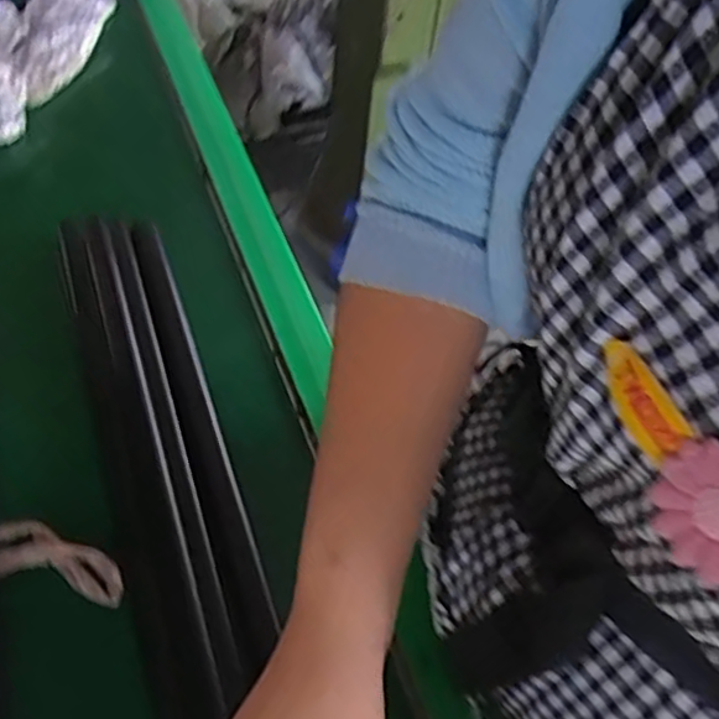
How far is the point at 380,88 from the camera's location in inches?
48.92

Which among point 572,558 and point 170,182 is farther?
point 170,182

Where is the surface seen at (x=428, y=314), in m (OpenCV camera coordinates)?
(0.030, -0.019, 0.331)

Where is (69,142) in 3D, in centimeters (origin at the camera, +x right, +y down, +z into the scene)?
(-32.2, -24.0, 80.2)

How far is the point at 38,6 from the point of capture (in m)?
0.788

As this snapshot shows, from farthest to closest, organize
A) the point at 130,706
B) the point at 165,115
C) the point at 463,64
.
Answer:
1. the point at 165,115
2. the point at 130,706
3. the point at 463,64

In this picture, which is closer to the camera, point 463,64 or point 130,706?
point 463,64

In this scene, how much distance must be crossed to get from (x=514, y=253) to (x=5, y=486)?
389 mm

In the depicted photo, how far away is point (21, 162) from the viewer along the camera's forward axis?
2.452 feet

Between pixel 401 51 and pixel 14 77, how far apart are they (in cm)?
66.9

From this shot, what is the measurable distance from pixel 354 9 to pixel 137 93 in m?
0.468

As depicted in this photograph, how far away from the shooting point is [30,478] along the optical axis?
0.514 meters

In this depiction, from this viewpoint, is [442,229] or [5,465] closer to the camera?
[442,229]

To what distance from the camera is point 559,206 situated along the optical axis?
0.251m

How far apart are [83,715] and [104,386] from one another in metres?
0.243

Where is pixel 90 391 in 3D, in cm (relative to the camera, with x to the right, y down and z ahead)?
(-21.0, 2.5, 56.2)

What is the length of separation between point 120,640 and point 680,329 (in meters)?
0.380

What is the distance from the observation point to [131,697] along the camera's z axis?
43.0cm

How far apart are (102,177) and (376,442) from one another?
27.35 inches

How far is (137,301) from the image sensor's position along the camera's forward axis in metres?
0.583

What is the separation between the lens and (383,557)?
0.293 meters

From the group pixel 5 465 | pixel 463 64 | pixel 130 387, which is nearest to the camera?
pixel 463 64

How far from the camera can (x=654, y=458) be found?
22.2 cm
